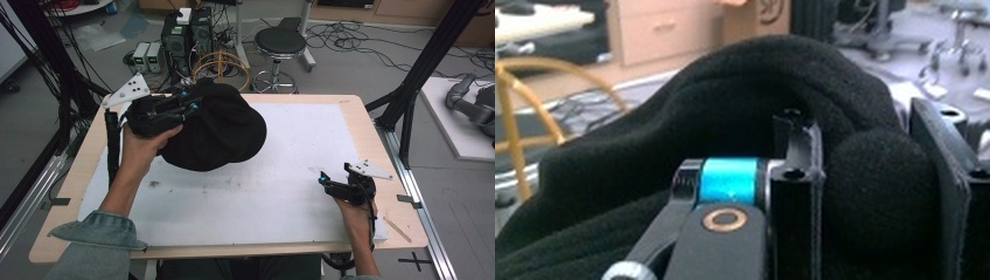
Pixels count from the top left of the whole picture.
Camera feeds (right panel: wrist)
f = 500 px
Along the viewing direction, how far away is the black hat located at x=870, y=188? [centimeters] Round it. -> around 9 cm
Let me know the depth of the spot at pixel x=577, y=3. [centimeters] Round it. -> around 266 cm
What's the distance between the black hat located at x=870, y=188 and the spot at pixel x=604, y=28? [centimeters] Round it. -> around 288 cm
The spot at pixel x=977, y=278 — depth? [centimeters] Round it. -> around 8 cm
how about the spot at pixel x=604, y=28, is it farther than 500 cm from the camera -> no
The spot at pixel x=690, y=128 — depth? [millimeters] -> around 116 mm
